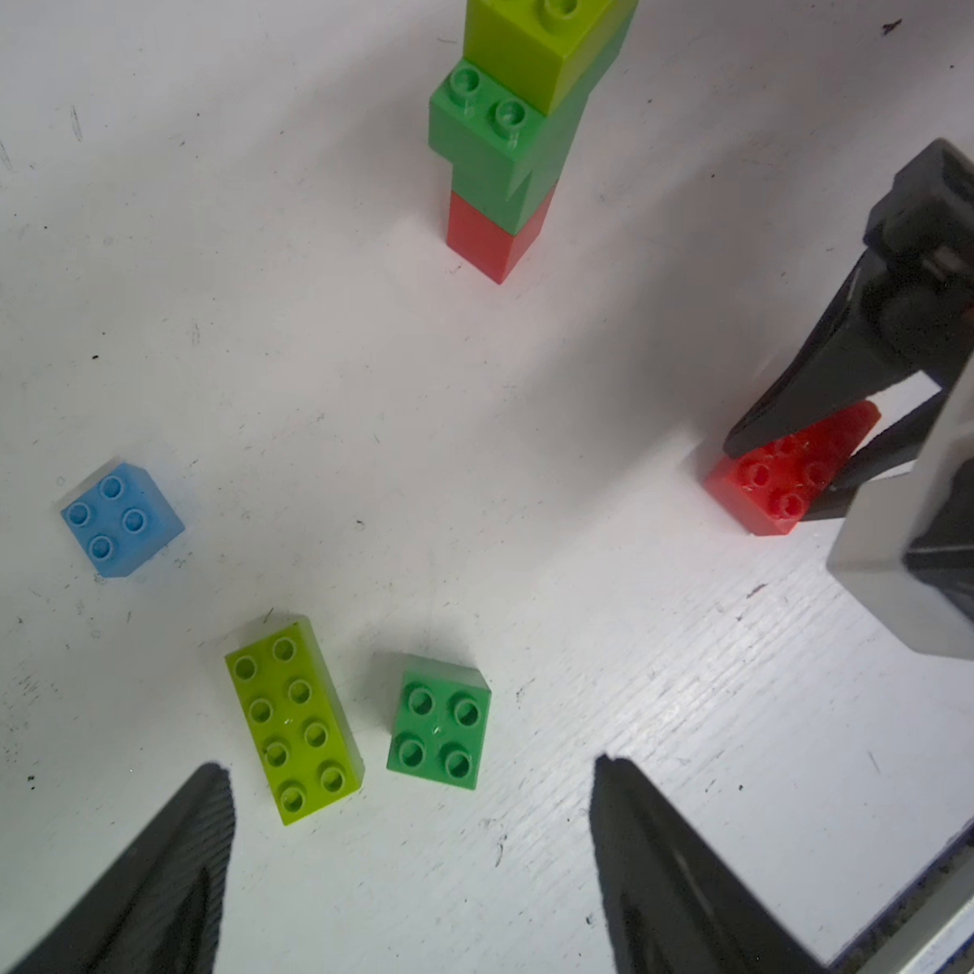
- Once the image is turned upside down by a half-turn rotation, is the blue brick at (119, 518) on the right or left of the green square brick at (440, 726)?
- right
- After swapping the positions of the blue brick at (119, 518) and the green square brick at (440, 726) in an editor, which side of the green square brick at (440, 726) is the blue brick at (119, 518) on, left or right?
- right
- Is the lime oblong brick at (294, 720) closer to the left or right edge of the photo?
- left
- If a pan meant to centre the lime oblong brick at (294, 720) went the wrong way, which edge of the view would the lime oblong brick at (294, 720) drift toward, left or right?
- left
